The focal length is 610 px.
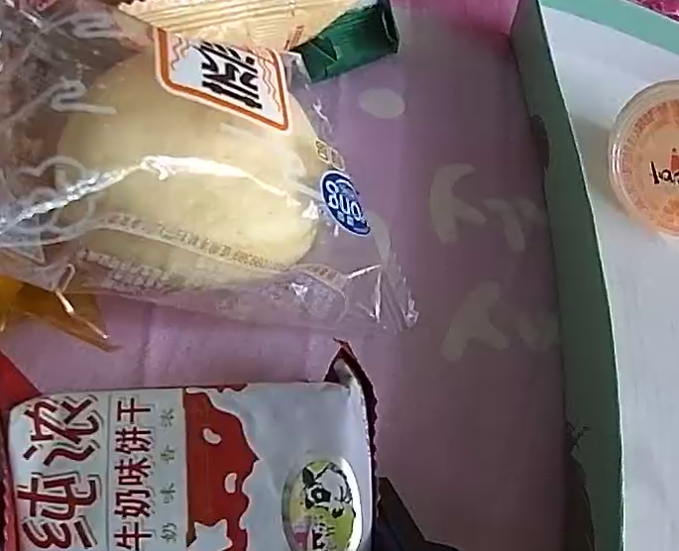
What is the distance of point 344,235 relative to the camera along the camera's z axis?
12.5 cm

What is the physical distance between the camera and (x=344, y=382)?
110 mm

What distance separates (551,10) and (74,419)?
0.673 ft

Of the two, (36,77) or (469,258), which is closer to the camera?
(36,77)

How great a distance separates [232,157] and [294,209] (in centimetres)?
1.8

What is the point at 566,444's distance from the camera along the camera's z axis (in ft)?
0.439

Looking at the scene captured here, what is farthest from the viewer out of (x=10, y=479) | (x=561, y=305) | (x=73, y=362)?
(x=561, y=305)

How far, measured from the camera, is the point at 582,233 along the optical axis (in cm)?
13.7

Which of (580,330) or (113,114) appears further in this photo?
(580,330)

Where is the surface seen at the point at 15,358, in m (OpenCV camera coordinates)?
(-0.072, 0.018, 0.122)

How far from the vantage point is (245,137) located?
0.346 ft

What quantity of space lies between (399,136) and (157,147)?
95 millimetres

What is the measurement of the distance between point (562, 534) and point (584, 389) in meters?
0.033

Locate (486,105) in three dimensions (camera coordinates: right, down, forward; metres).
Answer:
(0.049, -0.054, 0.188)

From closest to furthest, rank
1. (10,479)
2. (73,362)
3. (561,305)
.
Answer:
(10,479) → (73,362) → (561,305)

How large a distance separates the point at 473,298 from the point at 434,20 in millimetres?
114

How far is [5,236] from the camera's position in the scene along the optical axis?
0.088m

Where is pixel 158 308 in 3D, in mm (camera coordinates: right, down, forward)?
(-41, 7, 134)

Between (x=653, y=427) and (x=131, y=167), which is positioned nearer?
(x=131, y=167)

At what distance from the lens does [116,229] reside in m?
0.096

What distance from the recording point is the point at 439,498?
12.4 cm

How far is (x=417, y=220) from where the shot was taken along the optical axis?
0.159 m
